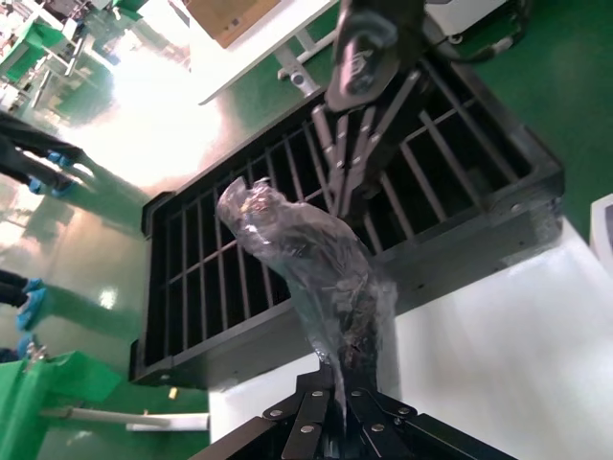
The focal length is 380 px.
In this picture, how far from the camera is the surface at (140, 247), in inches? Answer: about 91.7in
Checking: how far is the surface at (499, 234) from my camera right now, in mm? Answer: about 394mm
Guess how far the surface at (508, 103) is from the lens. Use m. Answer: about 1.318m
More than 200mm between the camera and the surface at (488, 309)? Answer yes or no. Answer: yes
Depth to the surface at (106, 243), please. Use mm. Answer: about 2586mm
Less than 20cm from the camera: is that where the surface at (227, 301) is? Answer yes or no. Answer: no
